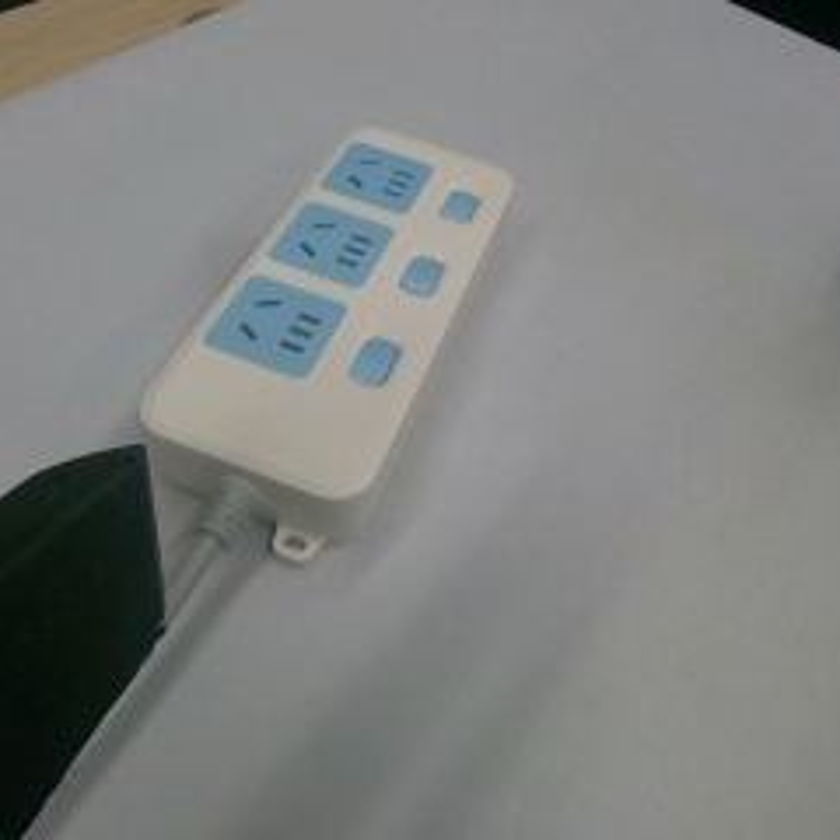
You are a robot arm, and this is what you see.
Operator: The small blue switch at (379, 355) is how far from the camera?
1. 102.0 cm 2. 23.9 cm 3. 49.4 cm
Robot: 2.
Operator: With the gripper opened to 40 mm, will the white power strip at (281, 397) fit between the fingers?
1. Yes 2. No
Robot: 2.
